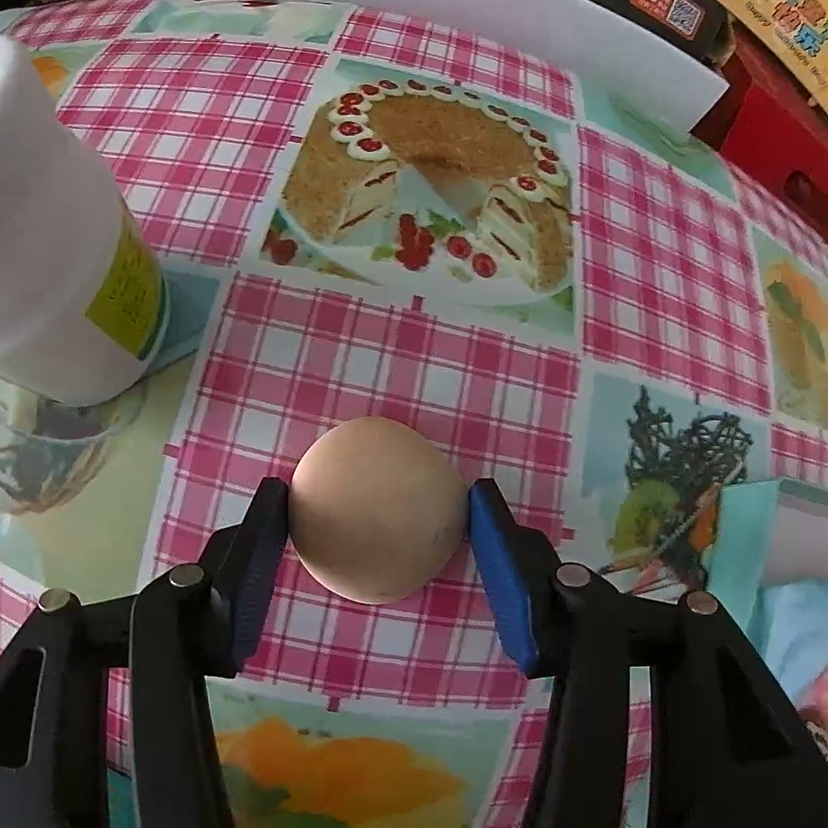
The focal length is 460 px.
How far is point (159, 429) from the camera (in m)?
0.127
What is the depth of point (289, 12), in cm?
18.1
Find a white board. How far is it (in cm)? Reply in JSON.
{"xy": [436, 7], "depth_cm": 21.6}
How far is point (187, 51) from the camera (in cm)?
16.6
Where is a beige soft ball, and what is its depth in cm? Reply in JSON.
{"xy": [378, 510], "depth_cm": 10.6}
